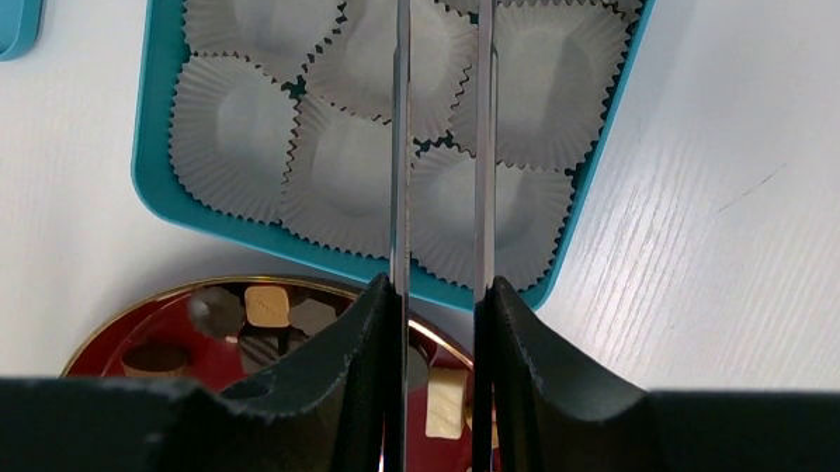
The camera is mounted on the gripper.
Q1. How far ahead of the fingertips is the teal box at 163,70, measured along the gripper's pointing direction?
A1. 11.1 centimetres

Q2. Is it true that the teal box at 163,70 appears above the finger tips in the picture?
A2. yes

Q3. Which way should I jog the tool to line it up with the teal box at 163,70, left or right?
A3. left

